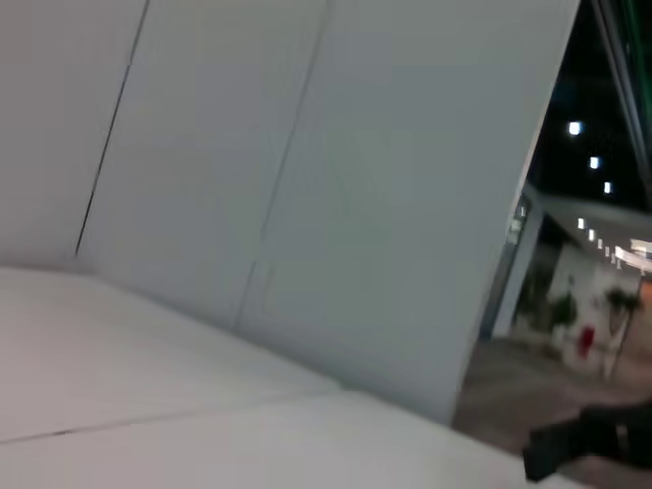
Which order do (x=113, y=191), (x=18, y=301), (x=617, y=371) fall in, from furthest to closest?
(x=617, y=371)
(x=113, y=191)
(x=18, y=301)

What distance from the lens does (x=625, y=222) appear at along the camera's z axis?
18.673 feet

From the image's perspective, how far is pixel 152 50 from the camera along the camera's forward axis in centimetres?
121.1

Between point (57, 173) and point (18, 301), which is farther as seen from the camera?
point (57, 173)

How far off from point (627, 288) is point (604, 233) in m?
0.532

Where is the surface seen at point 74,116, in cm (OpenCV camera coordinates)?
(-43.6, -23.5, 111.8)

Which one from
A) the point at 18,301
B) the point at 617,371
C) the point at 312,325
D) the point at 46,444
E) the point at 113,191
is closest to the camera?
the point at 46,444

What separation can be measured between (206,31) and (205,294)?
0.491 m

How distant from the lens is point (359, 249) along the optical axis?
98.4 centimetres

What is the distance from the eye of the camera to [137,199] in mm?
1189

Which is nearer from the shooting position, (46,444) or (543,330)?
(46,444)

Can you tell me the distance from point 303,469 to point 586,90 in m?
5.330

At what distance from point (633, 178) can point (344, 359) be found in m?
5.540

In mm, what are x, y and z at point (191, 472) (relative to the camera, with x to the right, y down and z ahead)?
(-98, 170, 475)

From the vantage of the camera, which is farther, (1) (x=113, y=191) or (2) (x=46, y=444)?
(1) (x=113, y=191)

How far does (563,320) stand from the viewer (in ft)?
18.982

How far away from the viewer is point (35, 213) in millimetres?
1104

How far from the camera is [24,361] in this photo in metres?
0.623

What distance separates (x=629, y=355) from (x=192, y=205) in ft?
17.725

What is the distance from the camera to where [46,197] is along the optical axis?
1.114 meters

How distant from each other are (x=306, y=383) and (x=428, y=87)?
0.487m

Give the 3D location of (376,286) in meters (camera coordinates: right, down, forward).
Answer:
(0.088, 0.060, 0.963)

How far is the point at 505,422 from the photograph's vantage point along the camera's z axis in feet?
10.565
